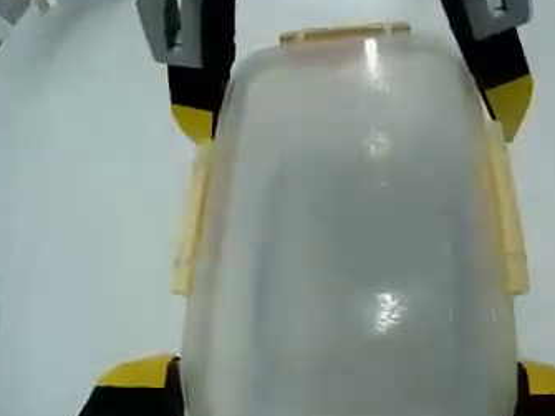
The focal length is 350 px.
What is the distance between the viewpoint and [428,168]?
0.110 m

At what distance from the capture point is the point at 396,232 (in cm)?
10.6

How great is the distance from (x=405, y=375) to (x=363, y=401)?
1.5cm

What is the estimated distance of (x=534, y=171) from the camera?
0.529 ft

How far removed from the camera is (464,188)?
0.103 metres

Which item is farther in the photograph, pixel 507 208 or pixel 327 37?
pixel 327 37

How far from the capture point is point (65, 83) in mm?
371

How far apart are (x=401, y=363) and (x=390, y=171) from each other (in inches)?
2.46

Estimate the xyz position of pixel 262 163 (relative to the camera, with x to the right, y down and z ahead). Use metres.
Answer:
(-0.006, -0.016, 0.129)

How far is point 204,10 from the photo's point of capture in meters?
0.110

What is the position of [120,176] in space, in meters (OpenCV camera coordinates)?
(-0.127, -0.024, 0.260)

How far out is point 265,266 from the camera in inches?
4.57

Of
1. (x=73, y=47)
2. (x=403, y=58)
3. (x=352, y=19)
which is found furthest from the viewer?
(x=73, y=47)

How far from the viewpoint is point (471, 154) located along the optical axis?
10.7cm

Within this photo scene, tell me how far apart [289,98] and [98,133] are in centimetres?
23.8

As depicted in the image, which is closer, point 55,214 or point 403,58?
point 403,58

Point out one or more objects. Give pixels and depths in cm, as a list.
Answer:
- container [347,272]: 10.6 cm

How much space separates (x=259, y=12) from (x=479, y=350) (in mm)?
317
